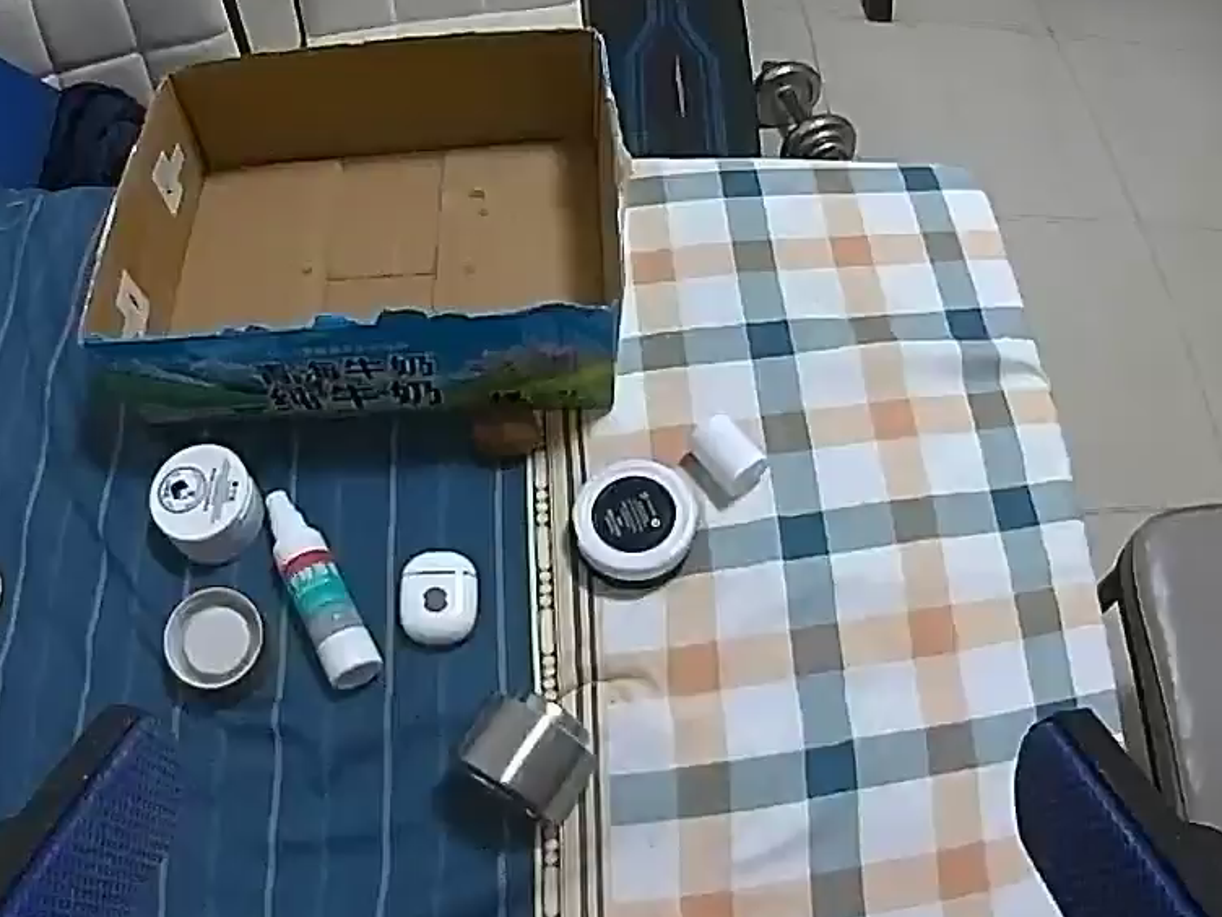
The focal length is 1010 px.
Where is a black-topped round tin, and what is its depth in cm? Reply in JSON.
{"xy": [636, 522], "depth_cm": 57.9}
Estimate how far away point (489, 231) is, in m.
0.704
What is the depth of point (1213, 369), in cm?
149.5
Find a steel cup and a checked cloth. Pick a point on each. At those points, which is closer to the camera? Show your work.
Steel cup: pixel (525, 760), depth ≈ 47.2 cm
Checked cloth: pixel (847, 621), depth ≈ 56.3 cm
Depths: 47.2 < 56.3
Closer: steel cup
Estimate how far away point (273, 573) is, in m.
0.581
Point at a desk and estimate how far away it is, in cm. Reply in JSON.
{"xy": [814, 886], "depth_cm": 48.7}
